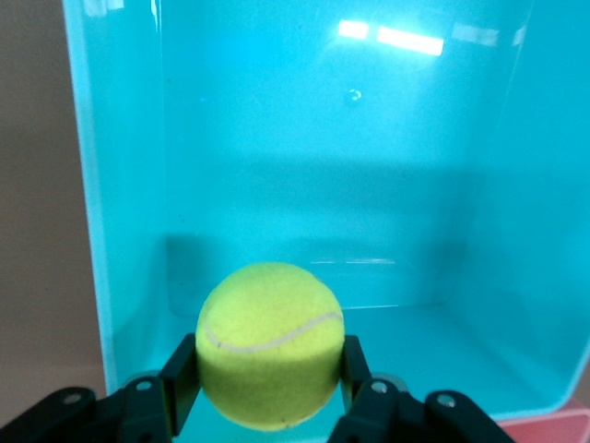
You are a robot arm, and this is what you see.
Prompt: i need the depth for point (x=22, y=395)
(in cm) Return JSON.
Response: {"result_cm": 24.6}

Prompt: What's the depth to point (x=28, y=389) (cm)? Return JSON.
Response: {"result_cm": 24.5}

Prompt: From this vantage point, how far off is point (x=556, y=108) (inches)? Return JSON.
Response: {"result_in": 8.1}

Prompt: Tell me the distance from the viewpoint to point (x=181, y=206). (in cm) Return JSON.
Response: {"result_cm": 22.7}

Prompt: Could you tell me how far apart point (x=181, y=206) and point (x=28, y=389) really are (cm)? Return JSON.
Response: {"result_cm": 17.0}

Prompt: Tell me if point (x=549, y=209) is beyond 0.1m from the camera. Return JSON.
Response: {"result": true}

